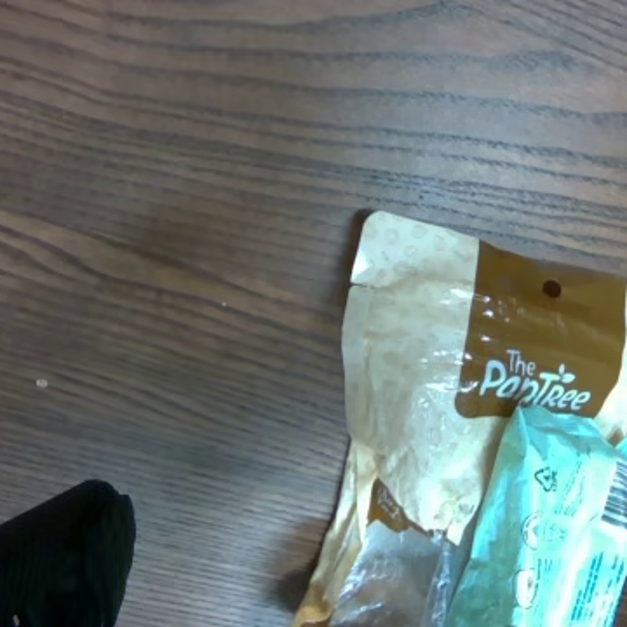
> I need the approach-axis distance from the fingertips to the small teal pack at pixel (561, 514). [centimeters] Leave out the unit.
7.8
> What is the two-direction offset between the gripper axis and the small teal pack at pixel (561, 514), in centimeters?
5.8 right, then 7.9 down
